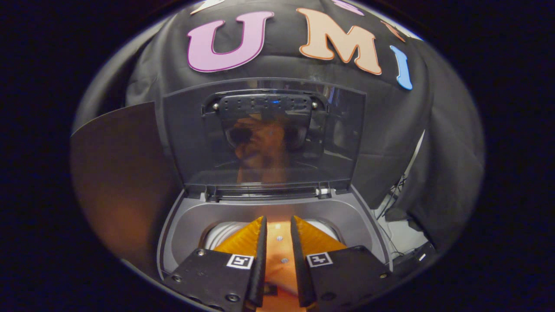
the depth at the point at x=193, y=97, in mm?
161 mm.
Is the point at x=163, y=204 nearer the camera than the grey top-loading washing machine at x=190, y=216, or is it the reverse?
The point at x=163, y=204.
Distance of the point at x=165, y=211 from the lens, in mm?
180 mm.
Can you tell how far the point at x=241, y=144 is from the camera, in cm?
21.5 cm.
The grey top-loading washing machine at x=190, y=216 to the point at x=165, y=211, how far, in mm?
54 mm.
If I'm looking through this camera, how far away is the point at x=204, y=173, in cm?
23.6 cm.
